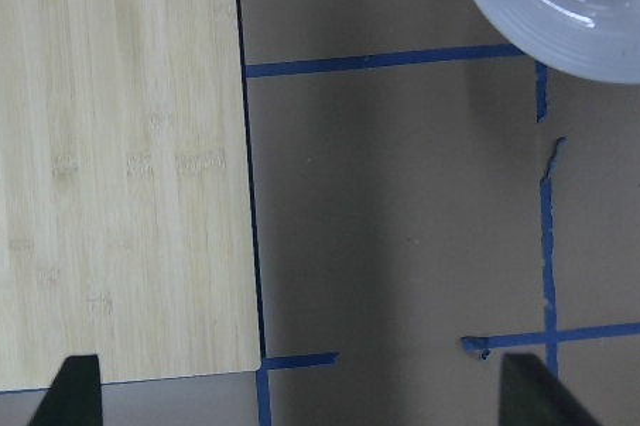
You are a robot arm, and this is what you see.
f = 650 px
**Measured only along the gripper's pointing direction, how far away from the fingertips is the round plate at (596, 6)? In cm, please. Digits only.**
30.7

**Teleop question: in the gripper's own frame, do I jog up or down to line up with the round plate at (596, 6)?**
up

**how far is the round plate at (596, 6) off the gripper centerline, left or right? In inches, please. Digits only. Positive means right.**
9.2

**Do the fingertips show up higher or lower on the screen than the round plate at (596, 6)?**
Lower

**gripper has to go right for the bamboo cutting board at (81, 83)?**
Nope

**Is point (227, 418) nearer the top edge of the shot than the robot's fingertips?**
Nope

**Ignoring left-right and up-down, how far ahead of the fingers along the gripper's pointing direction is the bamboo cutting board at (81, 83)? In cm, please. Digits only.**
35.2

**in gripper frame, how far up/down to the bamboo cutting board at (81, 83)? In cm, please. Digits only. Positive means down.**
-6.1

